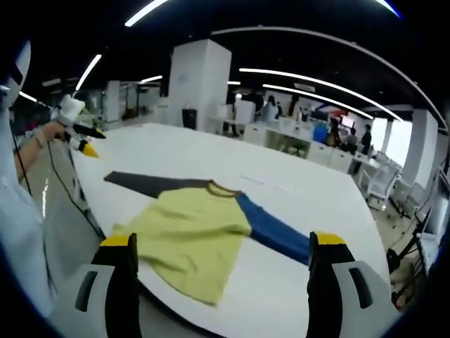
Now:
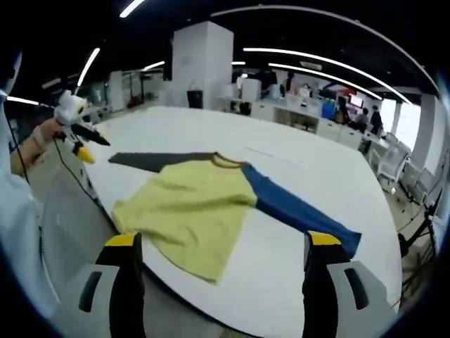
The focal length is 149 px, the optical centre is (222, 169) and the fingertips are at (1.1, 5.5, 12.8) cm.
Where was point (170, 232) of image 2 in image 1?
[170, 259]
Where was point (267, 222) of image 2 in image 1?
[261, 251]
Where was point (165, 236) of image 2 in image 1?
[165, 263]
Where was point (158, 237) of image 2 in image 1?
[159, 264]
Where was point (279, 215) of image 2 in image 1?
[272, 244]
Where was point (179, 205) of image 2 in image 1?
[178, 234]
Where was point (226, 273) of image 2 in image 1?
[224, 297]
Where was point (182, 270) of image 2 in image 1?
[183, 294]
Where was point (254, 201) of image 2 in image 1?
[248, 231]
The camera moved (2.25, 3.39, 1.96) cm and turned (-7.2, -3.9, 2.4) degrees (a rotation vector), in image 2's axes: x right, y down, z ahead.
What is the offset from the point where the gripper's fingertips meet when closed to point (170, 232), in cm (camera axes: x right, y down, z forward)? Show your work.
Same point in image 1: (170, 259)
Lens distortion: too large to triangulate
Estimated depth ≈ 27.3 cm
Right of the camera ≈ -10.6 cm
Down from the camera ≈ 13.0 cm
From the fingertips = (right, down, depth) − fingertips = (-10.6, 13.0, 27.3) − (1.1, 5.5, 12.8) = (-11.7, 7.5, 14.5) cm
Between the fingers? no
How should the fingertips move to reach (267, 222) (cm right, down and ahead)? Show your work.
Same point in image 1: (261, 251)
Lens distortion: too large to triangulate
Estimated depth ≈ 31.5 cm
Right of the camera ≈ 10.3 cm
Down from the camera ≈ 12.1 cm
From the fingertips = (right, down, depth) − fingertips = (10.3, 12.1, 31.5) − (1.1, 5.5, 12.8) = (9.2, 6.6, 18.7) cm
Between the fingers? no
